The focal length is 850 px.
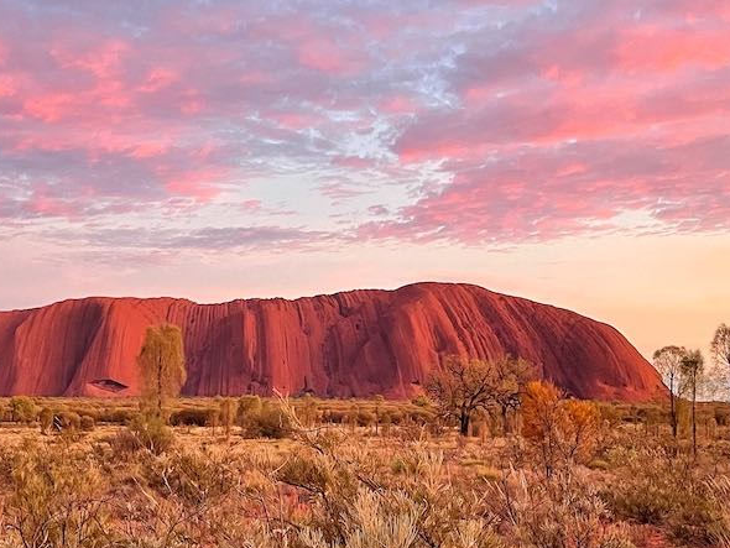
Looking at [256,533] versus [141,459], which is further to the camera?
[141,459]

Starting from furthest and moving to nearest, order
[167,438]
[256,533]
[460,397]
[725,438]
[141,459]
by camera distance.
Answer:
[460,397] → [725,438] → [167,438] → [141,459] → [256,533]

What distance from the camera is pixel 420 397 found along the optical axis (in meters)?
35.7

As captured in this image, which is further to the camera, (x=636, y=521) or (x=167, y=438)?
(x=167, y=438)

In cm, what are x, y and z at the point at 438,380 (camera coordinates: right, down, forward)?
(343, 523, 4092)

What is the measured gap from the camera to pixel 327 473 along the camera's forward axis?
548 centimetres

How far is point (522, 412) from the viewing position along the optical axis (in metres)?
31.5

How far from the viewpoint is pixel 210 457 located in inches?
407

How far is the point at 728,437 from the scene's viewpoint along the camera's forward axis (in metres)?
28.9

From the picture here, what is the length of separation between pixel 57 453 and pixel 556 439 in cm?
912

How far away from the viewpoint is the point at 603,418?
3259cm

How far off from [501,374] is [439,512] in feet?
116

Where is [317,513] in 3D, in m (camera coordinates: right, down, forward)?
(-0.34, 1.71, 5.87)

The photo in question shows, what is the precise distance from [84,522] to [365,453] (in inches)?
116

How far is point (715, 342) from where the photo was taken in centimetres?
2105

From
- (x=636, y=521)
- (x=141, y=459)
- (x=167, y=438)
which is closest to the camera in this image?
(x=141, y=459)

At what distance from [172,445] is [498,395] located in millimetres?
24863

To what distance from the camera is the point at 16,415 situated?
1754 inches

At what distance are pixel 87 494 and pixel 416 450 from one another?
13.5 ft

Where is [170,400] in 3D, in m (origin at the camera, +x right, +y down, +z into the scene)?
(-13.82, 9.02, 58.35)

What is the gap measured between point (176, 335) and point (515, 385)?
2900 cm

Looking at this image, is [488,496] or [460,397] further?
[460,397]

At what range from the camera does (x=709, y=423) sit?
35.7 meters
